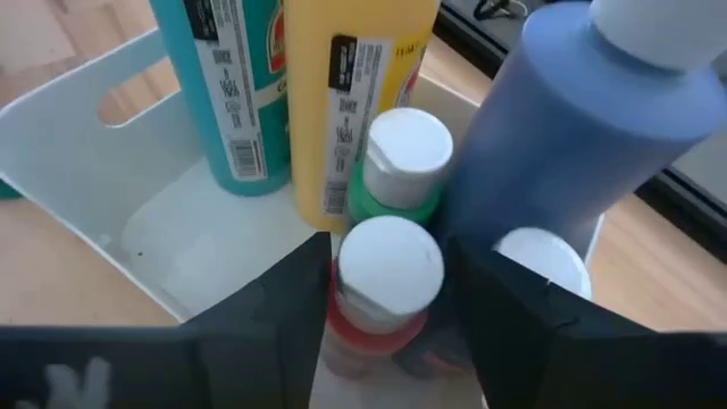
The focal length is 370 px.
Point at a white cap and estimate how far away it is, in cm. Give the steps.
Pixel: (410, 147)
Edge pixels: (400, 208), (415, 109)
Span in the image = √((415 - 400)² + (208 - 109)²) = 100 px
True span ≈ 3.3 cm
Depth = focal length · true span / span in the image = 370 · 3.3 / 100 = 12.2 cm
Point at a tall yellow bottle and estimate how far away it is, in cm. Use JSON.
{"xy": [357, 40], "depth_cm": 10.8}
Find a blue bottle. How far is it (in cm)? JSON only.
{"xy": [220, 33], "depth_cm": 12.4}
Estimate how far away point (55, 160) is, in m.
0.141
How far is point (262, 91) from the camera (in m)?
0.151
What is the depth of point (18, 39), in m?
0.259
